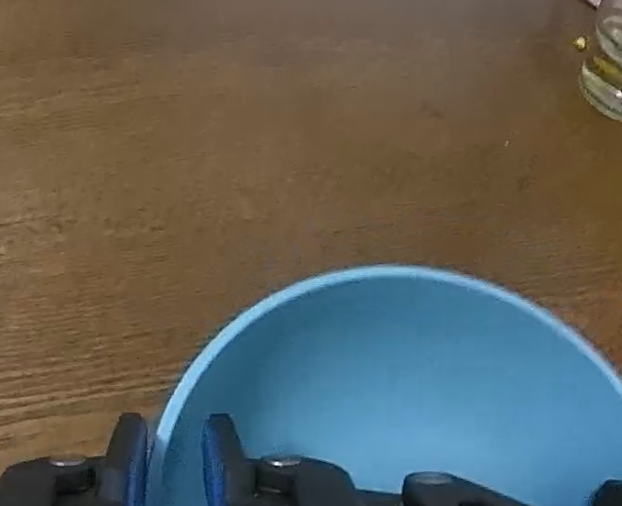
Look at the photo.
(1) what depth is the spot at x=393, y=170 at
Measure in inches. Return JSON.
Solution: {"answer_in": 15.1}
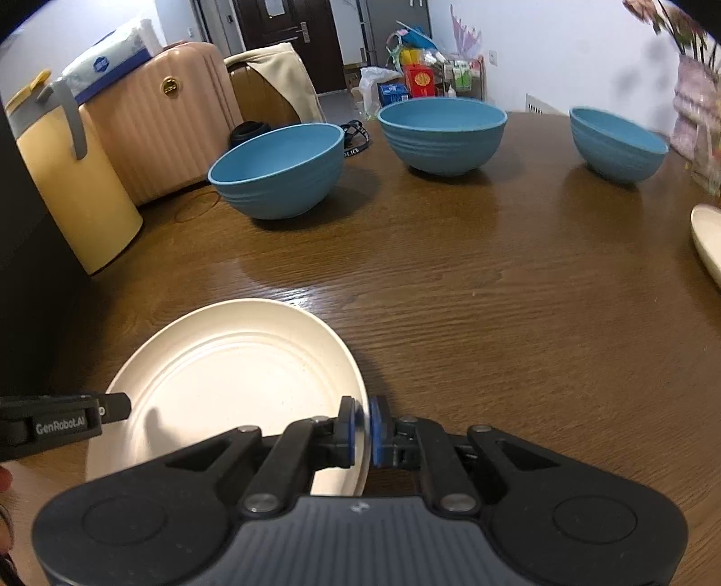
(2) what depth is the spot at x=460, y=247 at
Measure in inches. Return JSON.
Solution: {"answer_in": 10.8}
